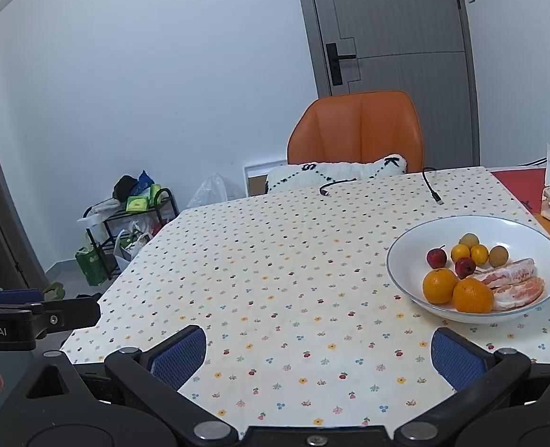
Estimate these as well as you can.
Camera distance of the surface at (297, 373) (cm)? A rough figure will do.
31 centimetres
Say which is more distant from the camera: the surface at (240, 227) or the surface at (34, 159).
the surface at (34, 159)
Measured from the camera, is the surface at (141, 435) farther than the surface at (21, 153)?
no
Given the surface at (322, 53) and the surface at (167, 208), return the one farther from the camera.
the surface at (167, 208)
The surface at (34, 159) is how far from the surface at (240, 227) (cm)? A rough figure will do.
249 centimetres
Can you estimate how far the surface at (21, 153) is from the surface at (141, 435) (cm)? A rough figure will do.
306 centimetres
